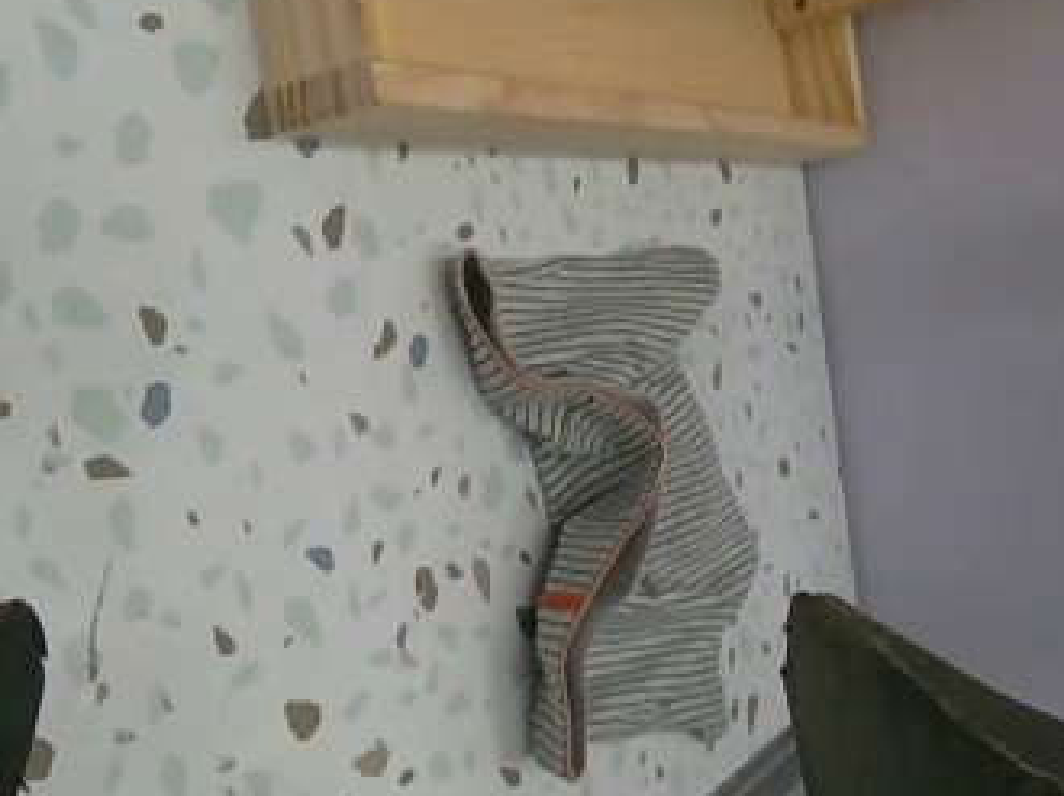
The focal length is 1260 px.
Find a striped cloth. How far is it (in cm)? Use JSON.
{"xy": [575, 339], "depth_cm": 61.3}
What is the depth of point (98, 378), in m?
0.396
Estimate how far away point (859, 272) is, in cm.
93.5
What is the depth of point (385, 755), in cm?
49.1
